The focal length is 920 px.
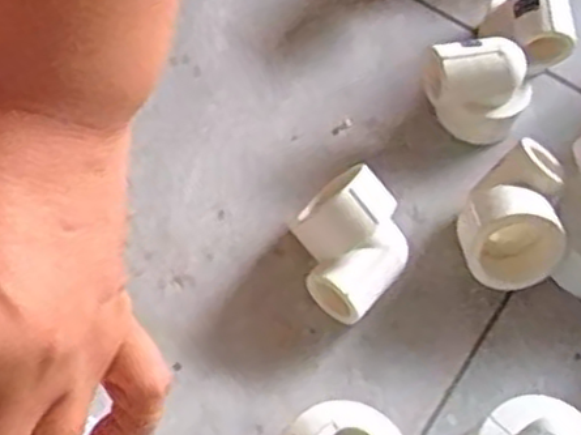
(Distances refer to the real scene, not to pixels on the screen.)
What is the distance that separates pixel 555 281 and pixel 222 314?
0.18 meters

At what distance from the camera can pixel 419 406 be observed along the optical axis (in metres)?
0.47

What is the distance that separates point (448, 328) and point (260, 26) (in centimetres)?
22.4

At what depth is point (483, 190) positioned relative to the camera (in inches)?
19.19

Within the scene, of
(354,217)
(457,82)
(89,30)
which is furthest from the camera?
(457,82)

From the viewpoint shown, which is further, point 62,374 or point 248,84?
point 248,84

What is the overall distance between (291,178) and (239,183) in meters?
0.03

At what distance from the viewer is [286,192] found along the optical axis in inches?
20.58

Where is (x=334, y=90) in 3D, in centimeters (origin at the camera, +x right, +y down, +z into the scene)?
(2.7, -7.7, 55.3)

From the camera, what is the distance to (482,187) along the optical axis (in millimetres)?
489

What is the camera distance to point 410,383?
1.552 ft

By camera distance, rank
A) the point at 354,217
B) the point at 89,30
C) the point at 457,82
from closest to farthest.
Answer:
the point at 89,30, the point at 354,217, the point at 457,82

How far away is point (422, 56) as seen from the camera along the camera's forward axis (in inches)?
21.93

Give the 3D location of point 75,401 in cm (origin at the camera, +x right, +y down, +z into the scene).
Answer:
(-6.2, 5.3, 26.5)

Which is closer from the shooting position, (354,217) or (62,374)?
(62,374)

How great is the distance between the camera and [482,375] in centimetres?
47.5

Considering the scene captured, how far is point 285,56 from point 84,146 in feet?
1.07

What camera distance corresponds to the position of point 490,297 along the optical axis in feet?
1.61

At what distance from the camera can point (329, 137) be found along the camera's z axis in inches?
21.36

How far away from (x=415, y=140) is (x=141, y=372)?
0.995ft

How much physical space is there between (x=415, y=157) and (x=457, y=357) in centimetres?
12.5

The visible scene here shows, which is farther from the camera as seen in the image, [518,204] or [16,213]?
[518,204]

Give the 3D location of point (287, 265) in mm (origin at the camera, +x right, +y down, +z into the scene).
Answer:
(-1, 26, 501)
